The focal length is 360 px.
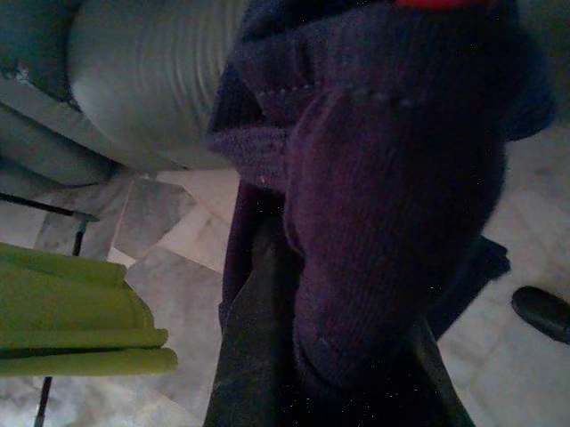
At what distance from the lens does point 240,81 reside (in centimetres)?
7.3

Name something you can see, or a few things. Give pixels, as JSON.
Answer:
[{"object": "garment", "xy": [383, 205]}]

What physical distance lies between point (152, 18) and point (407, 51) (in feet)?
1.916

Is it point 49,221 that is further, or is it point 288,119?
point 49,221

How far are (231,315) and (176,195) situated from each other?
0.928 meters

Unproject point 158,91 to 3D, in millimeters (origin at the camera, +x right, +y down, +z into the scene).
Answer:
(-202, -188, 558)

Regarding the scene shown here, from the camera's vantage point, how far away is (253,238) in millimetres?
102

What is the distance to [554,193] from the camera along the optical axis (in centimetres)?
66.1

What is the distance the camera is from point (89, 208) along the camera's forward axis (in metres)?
1.019

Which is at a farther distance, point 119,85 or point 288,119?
point 119,85

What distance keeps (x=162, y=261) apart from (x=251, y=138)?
90.7 centimetres

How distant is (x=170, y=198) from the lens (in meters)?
0.953

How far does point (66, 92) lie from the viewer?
0.607m

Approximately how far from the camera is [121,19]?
0.537 metres

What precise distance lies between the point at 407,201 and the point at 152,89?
58.5 centimetres

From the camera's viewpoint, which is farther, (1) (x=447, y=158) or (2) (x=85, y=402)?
(2) (x=85, y=402)

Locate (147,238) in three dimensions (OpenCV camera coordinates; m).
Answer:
(-0.368, 0.071, 0.942)

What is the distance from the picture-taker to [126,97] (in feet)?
1.898
